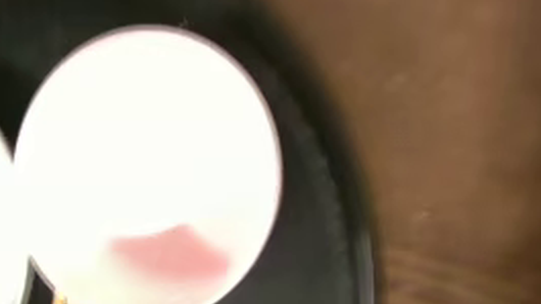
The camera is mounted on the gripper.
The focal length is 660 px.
[INFO] point column 109, row 86 observed depth: 0.29 metres.
[INFO] distance camera to point column 317, row 286: 0.29 metres.
[INFO] proximity winner point column 474, row 184 vs point column 1, row 94: Point column 474, row 184.
[INFO] distance point column 474, row 184 to point column 1, row 94: 0.24 metres.
